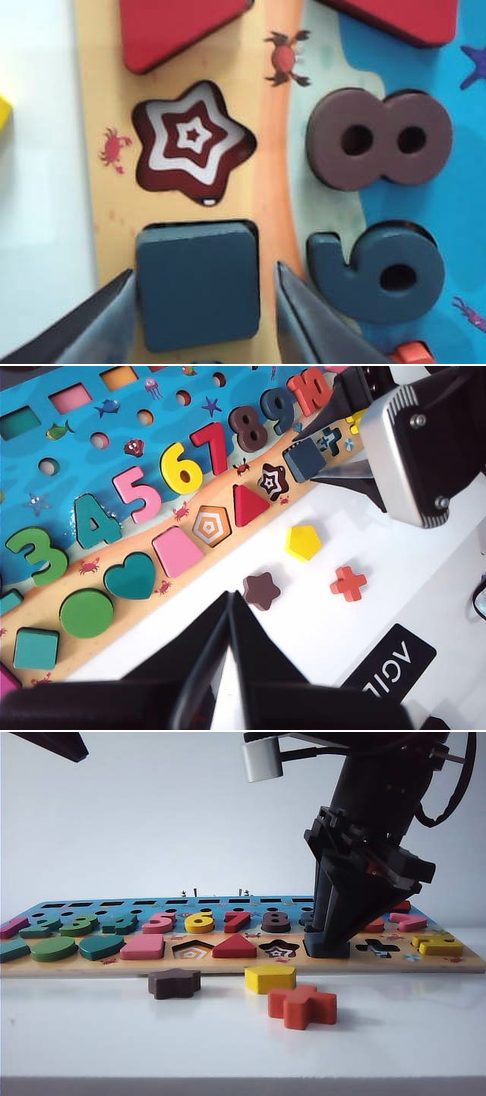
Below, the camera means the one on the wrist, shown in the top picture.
So how far away from us is the star cut-out at x=195, y=143 in this picture?
It's roughly 5.6 inches from the lens.
So how far away from us is the tan puzzle board at x=113, y=203 in this picture?
It's roughly 5.5 inches from the lens.
So how far away from us is the cube at x=199, y=284 in this picture?
It's roughly 4.8 inches from the lens.
